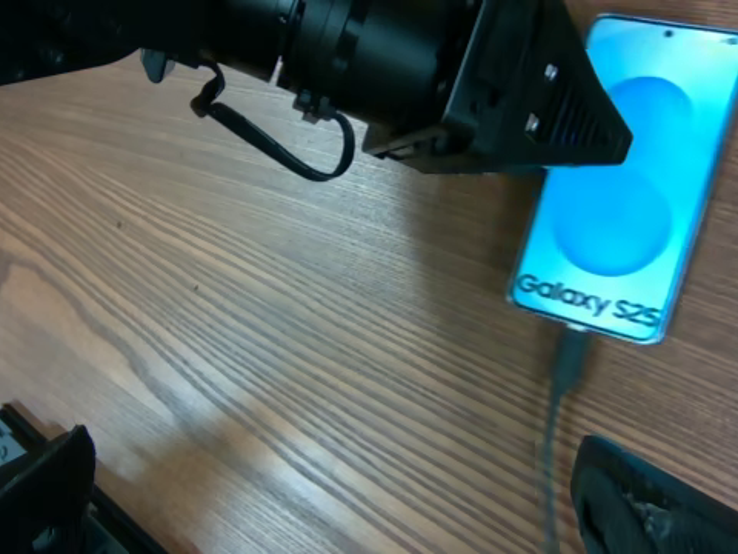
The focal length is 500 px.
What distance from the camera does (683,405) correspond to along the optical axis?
9.37 inches

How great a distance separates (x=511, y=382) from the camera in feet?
0.880

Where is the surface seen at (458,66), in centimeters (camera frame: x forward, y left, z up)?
(17.1, -3.0, 7.1)

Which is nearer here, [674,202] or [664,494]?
[664,494]

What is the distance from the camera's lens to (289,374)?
12.70 inches

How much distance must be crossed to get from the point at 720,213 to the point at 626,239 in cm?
4.0

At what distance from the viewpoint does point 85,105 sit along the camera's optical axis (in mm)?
433

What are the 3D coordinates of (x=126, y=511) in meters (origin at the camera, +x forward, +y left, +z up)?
(0.371, 0.187, -0.182)

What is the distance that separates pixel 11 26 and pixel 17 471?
0.110m

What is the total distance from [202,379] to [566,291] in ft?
0.812

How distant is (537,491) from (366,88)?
8.32 inches

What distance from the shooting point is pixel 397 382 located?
0.293m

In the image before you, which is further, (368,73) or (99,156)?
(99,156)

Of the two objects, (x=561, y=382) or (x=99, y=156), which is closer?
(x=561, y=382)

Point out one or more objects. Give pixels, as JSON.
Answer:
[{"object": "phone", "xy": [632, 170]}]

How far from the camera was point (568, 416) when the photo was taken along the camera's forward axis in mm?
256

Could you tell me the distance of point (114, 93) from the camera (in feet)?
1.376

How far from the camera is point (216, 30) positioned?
0.168 meters
